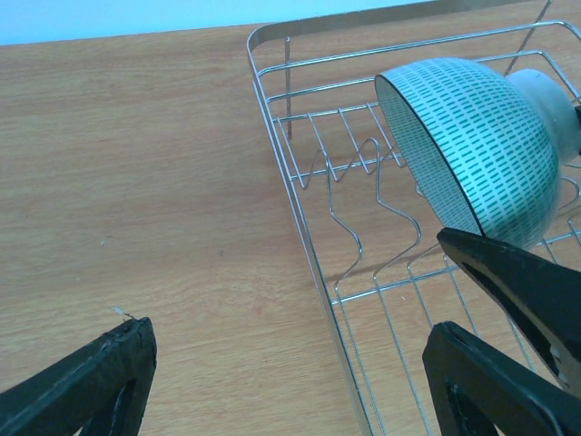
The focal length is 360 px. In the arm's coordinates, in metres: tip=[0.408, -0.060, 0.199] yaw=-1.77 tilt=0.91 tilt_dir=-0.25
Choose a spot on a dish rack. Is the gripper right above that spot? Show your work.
Dish rack: at (386, 282)
Spot straight below the gripper: (272, 371)
Offset right in the image ≈ 0.093 m
Offset up in the image ≈ 0.070 m
Image right, in the arm's axes = (cos(yaw), sin(yaw)) = (cos(-1.77), sin(-1.77)) = (-0.198, -0.980)
Image up, in the arm's axes = (-sin(yaw), cos(yaw)) = (0.980, -0.198)
Move = offset right · image right + offset up · image up = 0.093 · (-0.198, -0.980) + 0.070 · (0.980, -0.198) = (0.050, -0.105) m
New position = tip + move = (0.408, -0.060) + (0.050, -0.105) = (0.458, -0.165) m
Length of the move = √(0.050² + (-0.105)²) = 0.116 m
Lined up (within 0.02 m)? 0.116 ≥ 0.02, so no
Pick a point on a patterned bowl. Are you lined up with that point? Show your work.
Patterned bowl: at (485, 138)
Spot straight below the gripper: (272, 371)
Offset right in the image ≈ 0.069 m
Offset up in the image ≈ 0.069 m
Image right, in the arm's axes = (cos(yaw), sin(yaw)) = (cos(-1.77), sin(-1.77)) = (-0.198, -0.980)
Image up, in the arm's axes = (-sin(yaw), cos(yaw)) = (0.980, -0.198)
Move = offset right · image right + offset up · image up = 0.069 · (-0.198, -0.980) + 0.069 · (0.980, -0.198) = (0.054, -0.081) m
New position = tip + move = (0.408, -0.060) + (0.054, -0.081) = (0.462, -0.141) m
Length of the move = √(0.054² + (-0.081)²) = 0.097 m
Lined up (within 0.02 m)? 0.097 ≥ 0.02, so no
